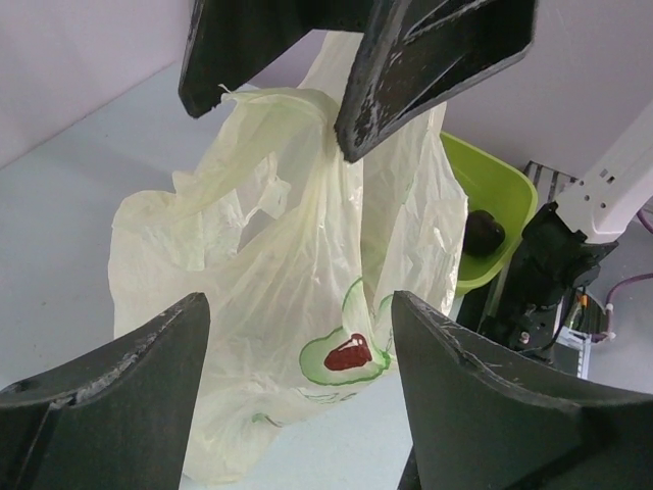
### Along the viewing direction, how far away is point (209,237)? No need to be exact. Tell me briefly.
That's 18 cm.

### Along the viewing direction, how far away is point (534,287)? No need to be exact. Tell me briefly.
That's 57 cm.

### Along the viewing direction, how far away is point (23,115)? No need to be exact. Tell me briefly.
That's 66 cm.

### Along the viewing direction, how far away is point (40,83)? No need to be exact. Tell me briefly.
That's 66 cm.

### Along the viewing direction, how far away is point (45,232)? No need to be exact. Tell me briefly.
That's 59 cm.

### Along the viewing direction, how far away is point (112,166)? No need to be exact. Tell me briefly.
That's 69 cm.

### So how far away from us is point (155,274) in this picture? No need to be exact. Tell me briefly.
Looks like 20 cm.

